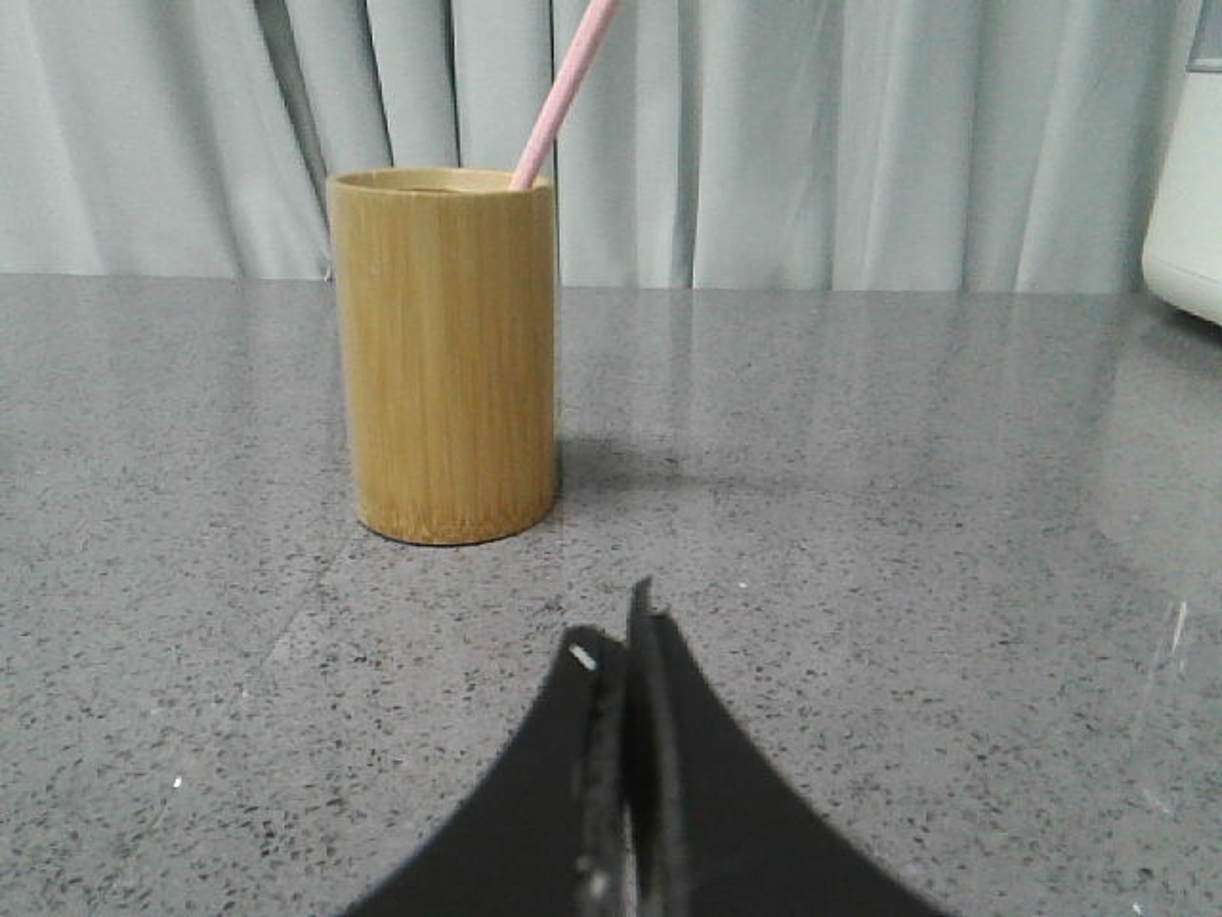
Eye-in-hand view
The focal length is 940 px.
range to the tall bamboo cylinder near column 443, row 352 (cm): 33
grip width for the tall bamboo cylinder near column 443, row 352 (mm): 76
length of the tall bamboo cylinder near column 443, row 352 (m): 0.15
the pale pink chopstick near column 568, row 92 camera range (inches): 12
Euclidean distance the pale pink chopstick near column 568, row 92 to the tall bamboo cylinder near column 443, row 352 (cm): 10
